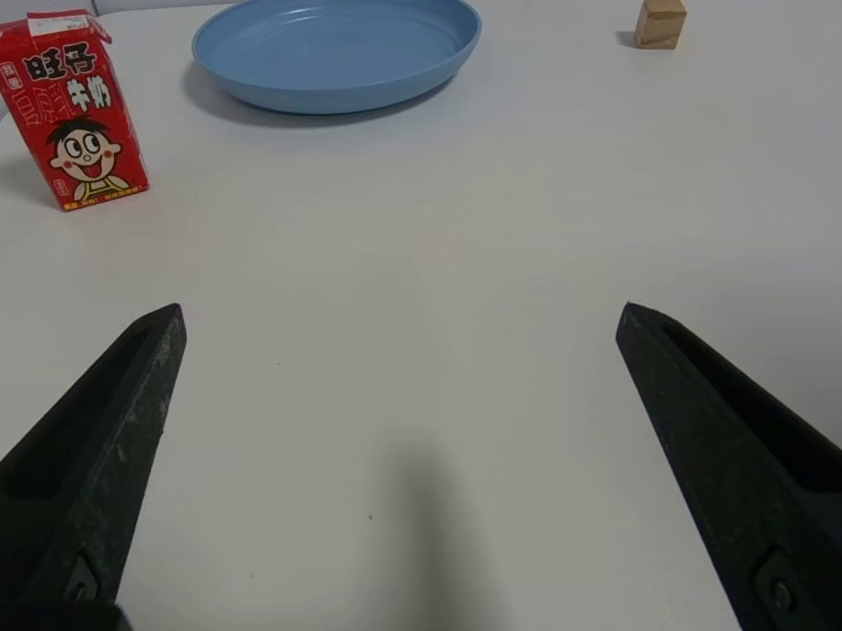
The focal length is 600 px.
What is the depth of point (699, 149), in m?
0.33
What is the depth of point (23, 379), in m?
0.24
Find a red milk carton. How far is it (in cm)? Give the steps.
Location: (44, 56)
Opposite edges: (15, 120), (120, 92)
Span in the image = sqrt((120 - 15)^2 + (120 - 92)^2) = 109 px
Physical span: about 5.1 cm
Distance from the camera = focal length * physical span / span in the image = 600 * 5.1 / 109 = 28.1 cm
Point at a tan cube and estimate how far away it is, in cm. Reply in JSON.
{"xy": [650, 33], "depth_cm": 41.3}
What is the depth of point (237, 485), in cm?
19.9
